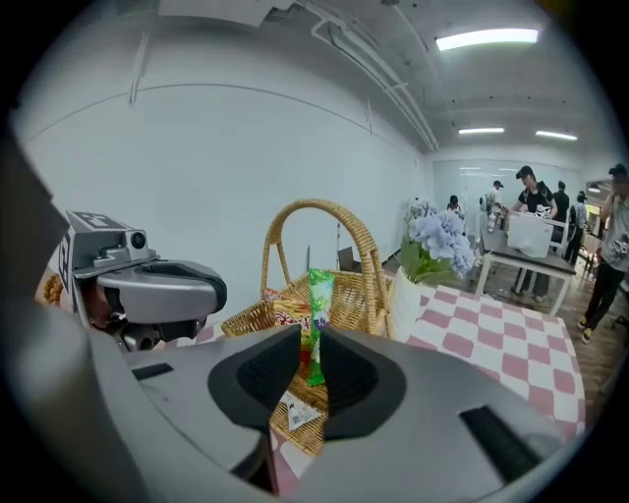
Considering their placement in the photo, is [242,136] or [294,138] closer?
[242,136]

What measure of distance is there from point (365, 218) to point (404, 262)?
1643mm

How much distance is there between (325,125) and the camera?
1.19 metres

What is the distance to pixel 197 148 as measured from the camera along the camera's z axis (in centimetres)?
66.8

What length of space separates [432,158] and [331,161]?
164.01 inches

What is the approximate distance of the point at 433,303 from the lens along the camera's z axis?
40.0 cm

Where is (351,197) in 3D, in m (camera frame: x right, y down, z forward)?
(0.422, -0.580, 1.554)

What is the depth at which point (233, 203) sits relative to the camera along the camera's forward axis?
0.89m

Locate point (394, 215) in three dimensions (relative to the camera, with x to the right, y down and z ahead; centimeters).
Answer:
(138.2, -59.0, 228.6)

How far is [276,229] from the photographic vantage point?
0.18m

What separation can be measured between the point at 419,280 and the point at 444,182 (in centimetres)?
466.8

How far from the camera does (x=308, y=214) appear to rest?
125.6 cm

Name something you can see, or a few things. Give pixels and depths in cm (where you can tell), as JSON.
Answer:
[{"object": "wicker basket", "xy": [344, 294], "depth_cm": 24.8}, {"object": "orange snack packet", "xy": [292, 317]}, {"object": "long green packet", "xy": [319, 301]}]

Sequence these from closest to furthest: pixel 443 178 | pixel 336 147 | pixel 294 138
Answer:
pixel 294 138, pixel 336 147, pixel 443 178

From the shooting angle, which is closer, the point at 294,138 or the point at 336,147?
the point at 294,138

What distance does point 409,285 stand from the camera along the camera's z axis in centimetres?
25.5

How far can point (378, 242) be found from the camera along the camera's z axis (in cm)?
209.2

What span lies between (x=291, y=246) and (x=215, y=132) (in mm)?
1007
